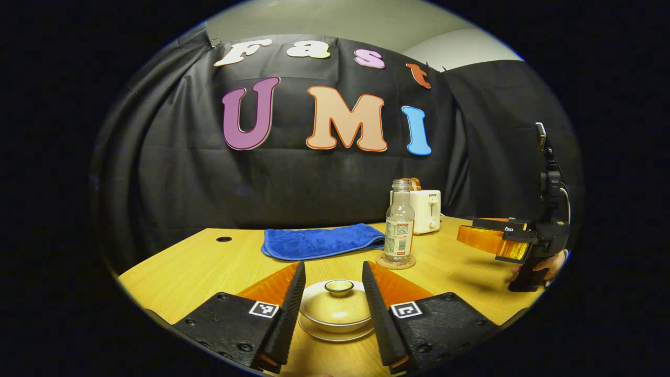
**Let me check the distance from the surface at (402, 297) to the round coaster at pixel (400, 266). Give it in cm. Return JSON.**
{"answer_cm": 25.1}

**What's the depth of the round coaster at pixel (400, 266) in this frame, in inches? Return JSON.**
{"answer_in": 11.4}

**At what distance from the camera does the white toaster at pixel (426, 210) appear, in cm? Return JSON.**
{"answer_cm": 46.8}

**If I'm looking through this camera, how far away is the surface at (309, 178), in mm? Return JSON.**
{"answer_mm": 633}

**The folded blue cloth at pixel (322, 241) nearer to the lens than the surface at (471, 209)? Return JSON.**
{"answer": true}

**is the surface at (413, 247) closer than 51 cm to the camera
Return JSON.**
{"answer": true}

